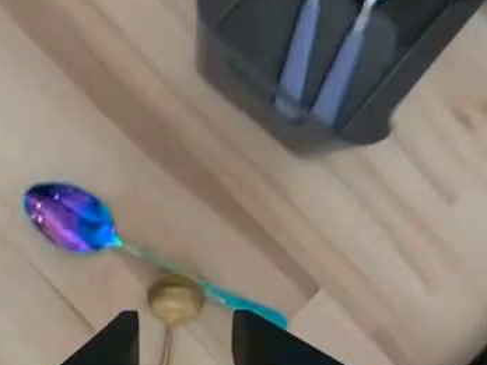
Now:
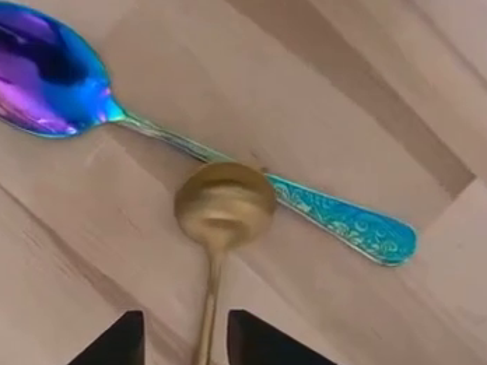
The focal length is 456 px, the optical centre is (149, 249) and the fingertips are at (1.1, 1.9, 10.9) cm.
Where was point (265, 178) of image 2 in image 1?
[198, 284]
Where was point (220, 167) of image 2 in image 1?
[174, 276]
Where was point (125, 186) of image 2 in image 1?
[119, 284]
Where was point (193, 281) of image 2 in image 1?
[156, 342]
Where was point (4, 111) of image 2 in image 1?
[57, 239]
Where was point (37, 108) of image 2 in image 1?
[74, 238]
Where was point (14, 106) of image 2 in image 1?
[63, 237]
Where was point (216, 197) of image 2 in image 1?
[171, 293]
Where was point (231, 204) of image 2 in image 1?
[179, 298]
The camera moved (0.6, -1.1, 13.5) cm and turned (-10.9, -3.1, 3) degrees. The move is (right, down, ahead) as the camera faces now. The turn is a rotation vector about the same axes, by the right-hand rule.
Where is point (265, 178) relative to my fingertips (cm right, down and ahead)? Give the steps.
In image 1: (198, 284)
Lens distortion: small
With the camera's turn undone = (198, 284) rotated by (10.9, 3.1, -3) degrees = (223, 194)
Parallax in x = 223 - 265 = -42 px
Pixels from centre = 223 - 149 = 74 px
Depth = (focal length · move right - pixels from centre · move ahead) / parallax = (456 · 0.6 - 74 · 13.5) / (-42) = (273.6 - 999) / (-42) = -725.4 / (-42) = 17.3 cm
Right of the camera = (x - centre x) · depth / focal length = (265 - 149) · 17.3 / 456 = 4.4 cm
Down from the camera = (y - centre y) · depth / focal length = (178 - 249) · 17.3 / 456 = -2.7 cm
Offset = (right, down, depth) - fingertips = (4.4, -2.7, 17.3) - (1.1, 1.9, 10.9) = (3.3, -4.6, 6.4) cm
Between the fingers? no
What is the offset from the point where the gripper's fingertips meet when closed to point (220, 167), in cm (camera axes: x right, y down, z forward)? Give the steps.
In image 1: (174, 276)
Lens distortion: small
With the camera's turn undone = (174, 276) rotated by (10.9, 3.1, -3) degrees = (198, 187)
Parallax in x = 198 - 220 = -22 px
Pixels from centre = 198 - 149 = 49 px
Depth = (focal length · move right - pixels from centre · move ahead) / parallax = (456 · 0.6 - 49 · 13.5) / (-22) = (273.6 - 661.5) / (-22) = -387.9 / (-22) = 17.6 cm
Right of the camera = (x - centre x) · depth / focal length = (220 - 149) · 17.6 / 456 = 2.7 cm
Down from the camera = (y - centre y) · depth / focal length = (167 - 249) · 17.6 / 456 = -3.2 cm
Offset = (right, down, depth) - fingertips = (2.7, -3.2, 17.6) - (1.1, 1.9, 10.9) = (1.6, -5.1, 6.7) cm
Between the fingers? no
